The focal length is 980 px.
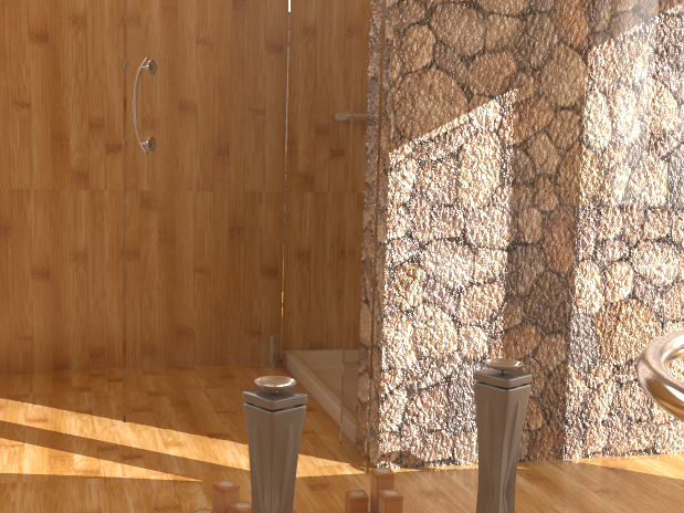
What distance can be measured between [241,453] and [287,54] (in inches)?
61.8

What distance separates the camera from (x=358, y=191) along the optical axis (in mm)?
2607

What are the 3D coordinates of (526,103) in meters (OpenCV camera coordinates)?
(0.47, -0.39, 2.54)

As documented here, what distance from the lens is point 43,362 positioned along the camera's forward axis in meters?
3.51

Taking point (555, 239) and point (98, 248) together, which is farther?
point (98, 248)

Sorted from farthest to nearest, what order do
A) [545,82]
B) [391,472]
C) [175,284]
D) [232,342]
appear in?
[232,342], [175,284], [545,82], [391,472]

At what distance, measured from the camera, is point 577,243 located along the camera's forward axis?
2.64 m

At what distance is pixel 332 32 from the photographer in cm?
365

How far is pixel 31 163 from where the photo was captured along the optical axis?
3.41m

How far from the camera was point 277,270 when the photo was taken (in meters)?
3.65

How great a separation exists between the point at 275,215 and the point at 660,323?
1.45 meters

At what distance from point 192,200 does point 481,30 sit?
1083 millimetres

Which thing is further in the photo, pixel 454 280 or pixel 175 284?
pixel 175 284

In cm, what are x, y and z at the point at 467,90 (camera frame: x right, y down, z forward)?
(32, -42, 250)

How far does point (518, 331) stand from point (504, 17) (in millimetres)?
812

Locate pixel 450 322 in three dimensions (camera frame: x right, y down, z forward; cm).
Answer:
(28, 17, 257)

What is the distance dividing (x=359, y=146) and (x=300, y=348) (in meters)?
1.36

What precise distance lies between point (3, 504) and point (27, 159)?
152 centimetres

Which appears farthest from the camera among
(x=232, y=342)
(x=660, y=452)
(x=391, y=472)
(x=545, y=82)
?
(x=232, y=342)

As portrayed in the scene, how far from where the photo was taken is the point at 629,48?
2604 millimetres

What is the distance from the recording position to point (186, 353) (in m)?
3.11

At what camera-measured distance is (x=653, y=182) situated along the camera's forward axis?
8.78 feet

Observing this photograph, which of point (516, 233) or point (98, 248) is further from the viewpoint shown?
point (98, 248)
